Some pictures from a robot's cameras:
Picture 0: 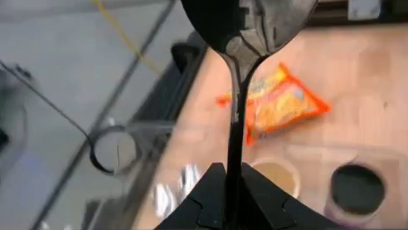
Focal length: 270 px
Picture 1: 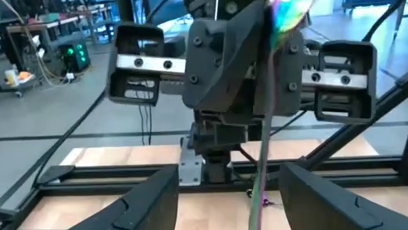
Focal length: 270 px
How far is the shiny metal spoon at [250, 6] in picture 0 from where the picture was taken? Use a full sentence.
The z-distance from the camera to the shiny metal spoon at [250, 6] in picture 0 is 0.08 m.

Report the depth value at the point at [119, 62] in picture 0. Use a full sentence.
The camera sees the point at [119, 62] in picture 0 at a depth of 2.22 m.

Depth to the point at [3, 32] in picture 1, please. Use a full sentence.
Measured from the camera, the point at [3, 32] in picture 1 is 3.45 m away.

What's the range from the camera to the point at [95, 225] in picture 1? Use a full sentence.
Relative to the camera, the point at [95, 225] in picture 1 sits at a depth of 0.06 m.

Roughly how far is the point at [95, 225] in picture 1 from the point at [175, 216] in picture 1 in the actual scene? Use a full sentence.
The 3D distance between the point at [95, 225] in picture 1 and the point at [175, 216] in picture 1 comes to 0.04 m.

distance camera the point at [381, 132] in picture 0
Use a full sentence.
The camera's distance to the point at [381, 132] in picture 0 comes out to 0.37 m.

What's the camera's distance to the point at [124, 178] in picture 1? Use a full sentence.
The z-distance from the camera to the point at [124, 178] in picture 1 is 0.55 m.

